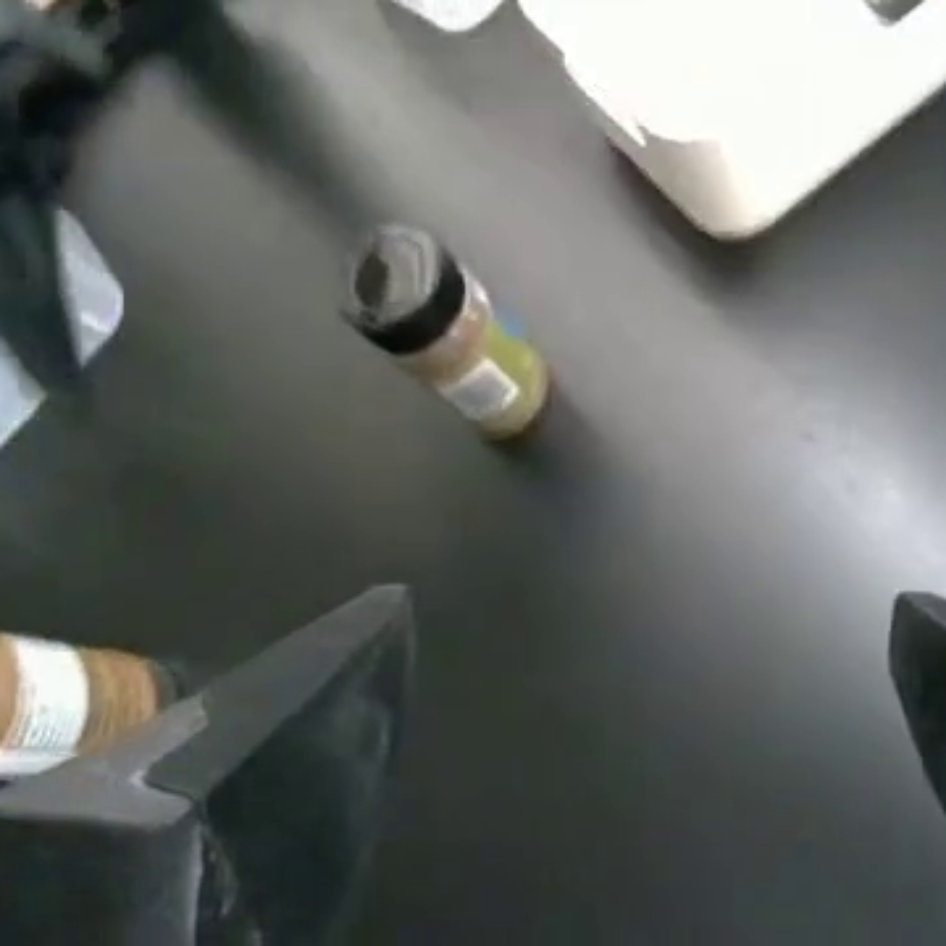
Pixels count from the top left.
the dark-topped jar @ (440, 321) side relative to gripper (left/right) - left
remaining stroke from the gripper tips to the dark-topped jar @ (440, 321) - 21.3 cm
